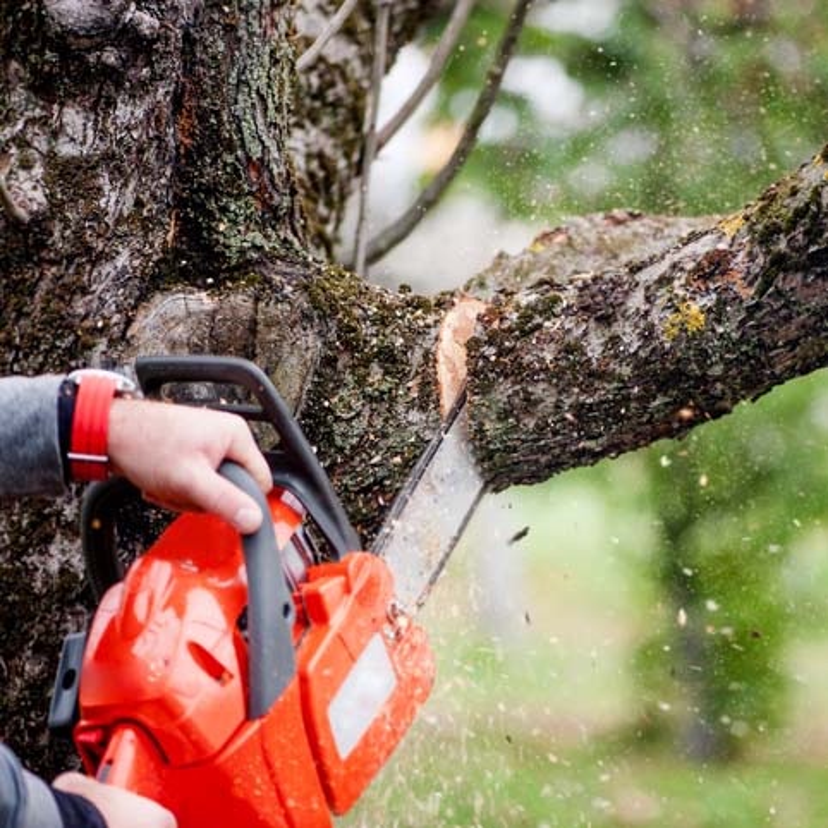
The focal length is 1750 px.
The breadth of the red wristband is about 2.2 centimetres.
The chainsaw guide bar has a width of 5.8 centimetres.
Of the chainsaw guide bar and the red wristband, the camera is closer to the red wristband.
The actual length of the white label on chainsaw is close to 7.9 centimetres.
